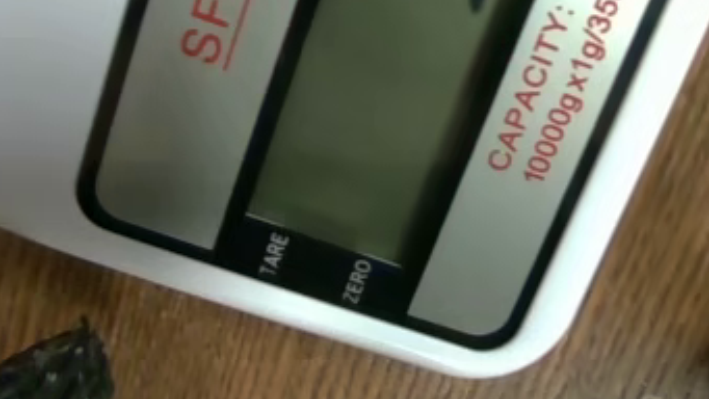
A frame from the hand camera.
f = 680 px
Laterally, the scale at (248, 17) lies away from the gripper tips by 20 millimeters left.
